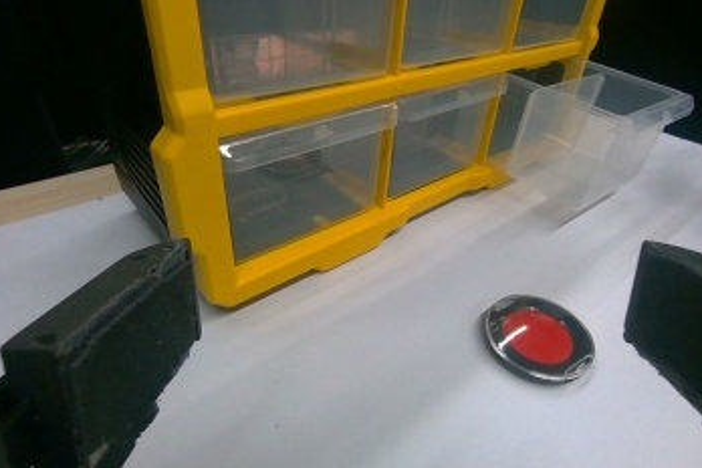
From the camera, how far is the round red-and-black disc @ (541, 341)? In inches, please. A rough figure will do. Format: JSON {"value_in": 10}
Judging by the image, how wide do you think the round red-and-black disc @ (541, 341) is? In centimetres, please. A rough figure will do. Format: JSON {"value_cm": 6}
